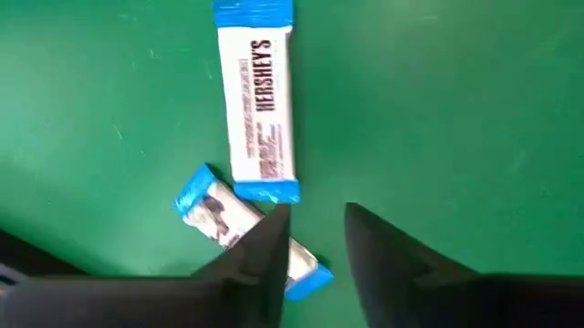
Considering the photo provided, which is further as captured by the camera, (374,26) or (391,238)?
(374,26)

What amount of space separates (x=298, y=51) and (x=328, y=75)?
0.058 feet

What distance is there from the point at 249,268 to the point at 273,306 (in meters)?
0.016

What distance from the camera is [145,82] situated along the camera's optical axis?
14.4 centimetres

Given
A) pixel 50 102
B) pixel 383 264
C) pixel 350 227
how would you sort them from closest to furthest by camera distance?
pixel 383 264, pixel 350 227, pixel 50 102

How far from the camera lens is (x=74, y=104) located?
150 millimetres

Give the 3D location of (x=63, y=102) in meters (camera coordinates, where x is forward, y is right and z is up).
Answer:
(0.150, -0.119, 0.033)

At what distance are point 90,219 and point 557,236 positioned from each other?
0.856 ft

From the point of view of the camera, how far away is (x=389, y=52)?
0.134m

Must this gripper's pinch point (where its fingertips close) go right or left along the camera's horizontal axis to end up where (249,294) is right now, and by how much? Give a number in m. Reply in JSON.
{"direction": "left", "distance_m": 0.017}

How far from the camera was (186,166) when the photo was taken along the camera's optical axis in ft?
0.515

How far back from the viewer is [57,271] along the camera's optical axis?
17.8cm

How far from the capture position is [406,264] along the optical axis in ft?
0.206

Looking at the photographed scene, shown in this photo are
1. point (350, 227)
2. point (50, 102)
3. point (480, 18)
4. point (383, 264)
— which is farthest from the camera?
point (50, 102)

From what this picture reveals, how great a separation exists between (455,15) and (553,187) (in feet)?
0.329

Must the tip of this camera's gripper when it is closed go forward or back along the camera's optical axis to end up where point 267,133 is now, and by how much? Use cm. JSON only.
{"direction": "forward", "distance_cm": 3.2}

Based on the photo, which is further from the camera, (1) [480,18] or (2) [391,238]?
(1) [480,18]

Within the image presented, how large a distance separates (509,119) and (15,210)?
27.4 centimetres

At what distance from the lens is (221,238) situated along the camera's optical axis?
16.0 centimetres

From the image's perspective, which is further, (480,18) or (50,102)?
(50,102)

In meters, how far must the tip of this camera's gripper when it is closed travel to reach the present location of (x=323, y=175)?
0.047

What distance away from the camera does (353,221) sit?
92mm

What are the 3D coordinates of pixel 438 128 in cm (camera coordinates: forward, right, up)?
(14.3, 7.0, 1.9)

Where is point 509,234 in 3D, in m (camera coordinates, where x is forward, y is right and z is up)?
(0.158, 0.117, -0.037)

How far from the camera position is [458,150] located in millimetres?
146

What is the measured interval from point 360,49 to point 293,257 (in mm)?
112

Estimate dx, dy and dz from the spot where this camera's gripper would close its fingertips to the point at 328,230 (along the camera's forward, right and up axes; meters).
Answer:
(0.054, 0.009, -0.017)
